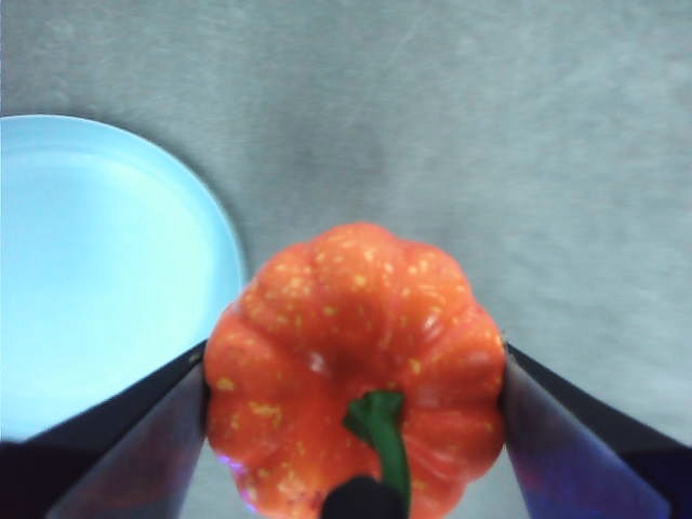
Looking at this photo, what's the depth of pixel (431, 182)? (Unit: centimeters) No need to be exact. 38
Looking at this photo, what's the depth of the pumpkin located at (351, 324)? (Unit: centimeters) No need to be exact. 11
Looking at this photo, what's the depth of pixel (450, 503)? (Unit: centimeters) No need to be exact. 11
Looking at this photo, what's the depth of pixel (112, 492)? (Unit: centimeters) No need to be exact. 8
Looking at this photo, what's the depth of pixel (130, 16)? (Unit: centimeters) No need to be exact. 32
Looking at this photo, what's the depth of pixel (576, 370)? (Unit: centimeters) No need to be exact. 40
